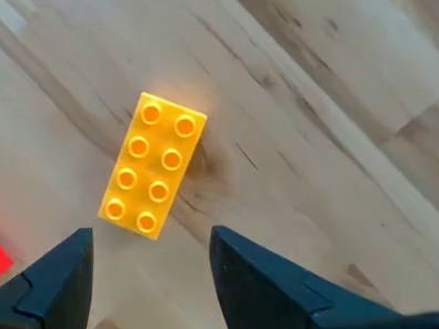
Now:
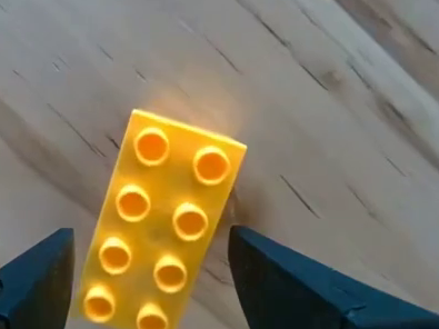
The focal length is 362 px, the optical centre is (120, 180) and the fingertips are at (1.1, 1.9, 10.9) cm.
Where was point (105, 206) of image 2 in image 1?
[122, 148]
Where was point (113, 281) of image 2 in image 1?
[125, 194]
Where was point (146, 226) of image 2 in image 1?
[146, 161]
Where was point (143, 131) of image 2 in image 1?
[147, 105]
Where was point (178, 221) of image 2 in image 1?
[164, 157]
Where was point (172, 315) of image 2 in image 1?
[159, 217]
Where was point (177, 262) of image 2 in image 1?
[163, 184]
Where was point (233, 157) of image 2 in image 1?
[198, 122]
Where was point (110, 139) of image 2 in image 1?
[127, 112]
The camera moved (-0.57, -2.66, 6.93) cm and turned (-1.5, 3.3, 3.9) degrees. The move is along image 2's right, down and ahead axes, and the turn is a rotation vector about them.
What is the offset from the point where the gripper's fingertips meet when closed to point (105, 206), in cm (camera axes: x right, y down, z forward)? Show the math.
Same point in image 1: (122, 148)
Lens distortion: small
With the camera's turn undone = (122, 148) rotated by (1.5, -3.3, -3.9) degrees = (99, 139)
Disparity in y = 139 - 206 = -67 px
Pixels from centre = 139 - 180 = -41 px
Depth = (focal length * move down - pixels from centre * move ahead) / disparity = (362 * (-2.66) - (-41) * 6.93) / (-67) = (-962.92 - (-284.13)) / (-67) = -678.79 / (-67) = 10.1 cm
Right of the camera = (x - centre x) * depth / focal length = (105 - 120) * 10.1 / 362 = -0.4 cm
Down from the camera = (y - centre y) * depth / focal length = (206 - 180) * 10.1 / 362 = 0.7 cm
Offset = (right, down, depth) - fingertips = (-0.4, 0.7, 10.1) - (1.1, 1.9, 10.9) = (-1.5, -1.2, -0.8) cm
Would the fingertips close on that exact spot? maybe
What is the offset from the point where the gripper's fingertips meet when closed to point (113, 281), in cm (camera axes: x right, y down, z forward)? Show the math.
Same point in image 1: (125, 194)
Lens distortion: small
With the camera's turn undone = (125, 194) rotated by (1.5, -3.3, -3.9) degrees = (105, 185)
Disparity in y = 185 - 281 = -96 px
Pixels from centre = 185 - 180 = 5 px
Depth = (focal length * move down - pixels from centre * move ahead) / disparity = (362 * (-2.66) - 5 * 6.93) / (-96) = (-962.92 - 34.65) / (-96) = -997.57 / (-96) = 10.4 cm
Right of the camera = (x - centre x) * depth / focal length = (113 - 120) * 10.4 / 362 = -0.2 cm
Down from the camera = (y - centre y) * depth / focal length = (281 - 180) * 10.4 / 362 = 2.9 cm
Offset = (right, down, depth) - fingertips = (-0.2, 2.9, 10.4) - (1.1, 1.9, 10.9) = (-1.3, 1.0, -0.5) cm
Would the fingertips close on that exact spot? yes
